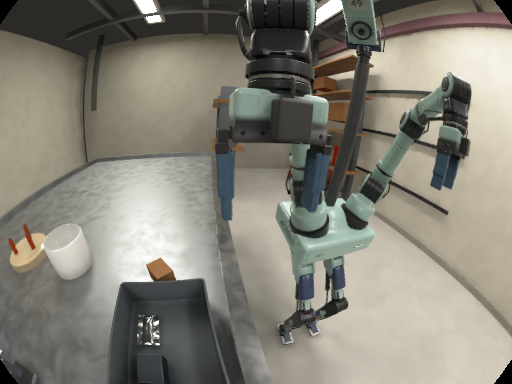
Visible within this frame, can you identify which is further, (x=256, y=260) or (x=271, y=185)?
(x=271, y=185)

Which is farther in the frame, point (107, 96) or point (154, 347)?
point (107, 96)

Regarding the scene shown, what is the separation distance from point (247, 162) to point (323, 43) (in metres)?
3.764

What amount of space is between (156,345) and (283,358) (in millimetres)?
982

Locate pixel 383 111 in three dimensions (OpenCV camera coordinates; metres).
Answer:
(2.051, -1.295, 2.271)

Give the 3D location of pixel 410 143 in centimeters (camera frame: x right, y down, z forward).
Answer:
(54.8, -17.2, 47.6)

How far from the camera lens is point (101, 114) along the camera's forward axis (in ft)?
10.263

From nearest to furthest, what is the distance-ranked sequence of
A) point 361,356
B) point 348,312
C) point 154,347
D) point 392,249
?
point 154,347, point 361,356, point 348,312, point 392,249

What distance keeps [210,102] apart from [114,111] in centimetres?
244.1

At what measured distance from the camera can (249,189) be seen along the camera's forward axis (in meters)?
3.302

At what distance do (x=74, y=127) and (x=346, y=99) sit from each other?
6310 millimetres

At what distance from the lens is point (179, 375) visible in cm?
17.4

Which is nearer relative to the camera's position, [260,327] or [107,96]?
[260,327]

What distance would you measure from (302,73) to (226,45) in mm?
4666

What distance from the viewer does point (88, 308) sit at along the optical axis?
23.0 centimetres

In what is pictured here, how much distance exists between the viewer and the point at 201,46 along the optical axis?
319.8cm

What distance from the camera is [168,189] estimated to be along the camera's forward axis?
2.935 ft

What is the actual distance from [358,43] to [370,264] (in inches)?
75.16

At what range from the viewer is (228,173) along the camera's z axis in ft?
0.579

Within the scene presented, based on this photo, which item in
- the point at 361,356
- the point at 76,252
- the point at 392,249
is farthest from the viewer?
the point at 392,249

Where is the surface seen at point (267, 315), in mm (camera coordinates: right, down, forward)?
(81, 867, 1092)

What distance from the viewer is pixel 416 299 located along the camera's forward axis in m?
1.031

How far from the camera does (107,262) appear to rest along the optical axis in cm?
37.6
